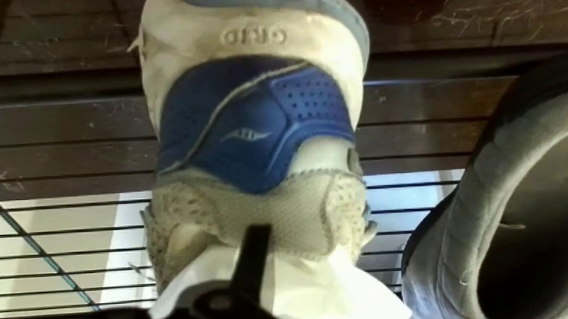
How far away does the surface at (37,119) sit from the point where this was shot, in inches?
Approximately 20.3 in

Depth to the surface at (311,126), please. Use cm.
Approximately 18.0 cm

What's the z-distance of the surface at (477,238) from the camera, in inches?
Approximately 10.7 in

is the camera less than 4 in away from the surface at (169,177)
No

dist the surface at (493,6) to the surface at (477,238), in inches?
Approximately 8.4 in

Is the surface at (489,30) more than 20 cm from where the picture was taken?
Yes

